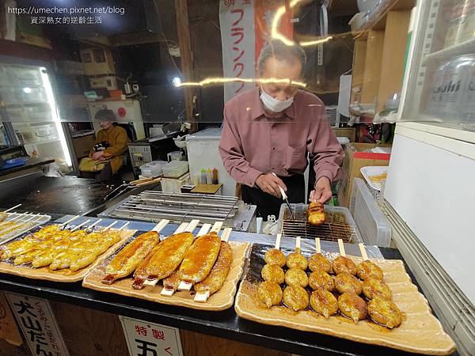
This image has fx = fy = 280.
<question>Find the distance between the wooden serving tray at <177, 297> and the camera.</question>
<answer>52.9 centimetres.</answer>
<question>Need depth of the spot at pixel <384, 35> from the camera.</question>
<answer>52.6 centimetres.</answer>
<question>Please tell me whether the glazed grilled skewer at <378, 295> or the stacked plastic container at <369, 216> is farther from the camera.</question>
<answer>The stacked plastic container.</answer>
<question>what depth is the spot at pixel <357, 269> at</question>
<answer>58.2 centimetres.</answer>
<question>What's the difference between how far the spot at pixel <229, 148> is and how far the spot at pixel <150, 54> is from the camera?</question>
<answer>54.1 centimetres.</answer>
